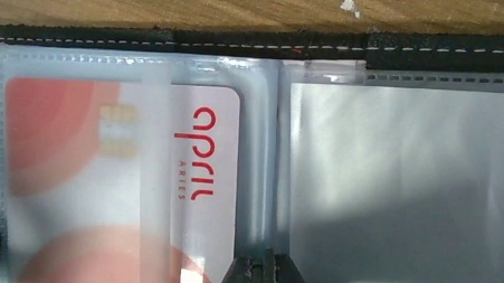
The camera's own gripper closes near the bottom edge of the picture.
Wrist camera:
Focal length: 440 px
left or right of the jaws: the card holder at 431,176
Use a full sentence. To bring the tool in line with the card holder at 431,176, nudge it right.
